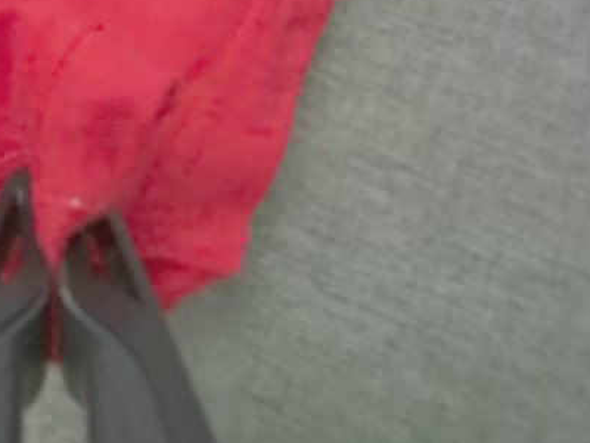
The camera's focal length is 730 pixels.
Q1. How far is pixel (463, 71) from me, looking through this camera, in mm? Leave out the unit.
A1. 161

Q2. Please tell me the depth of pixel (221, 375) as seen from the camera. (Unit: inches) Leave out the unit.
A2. 5.4

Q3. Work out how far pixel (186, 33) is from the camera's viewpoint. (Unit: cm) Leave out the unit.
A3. 13.8

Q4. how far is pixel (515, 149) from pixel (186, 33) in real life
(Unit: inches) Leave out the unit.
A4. 2.7

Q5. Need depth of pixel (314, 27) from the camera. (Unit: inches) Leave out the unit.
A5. 6.1

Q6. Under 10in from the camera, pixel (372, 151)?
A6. yes

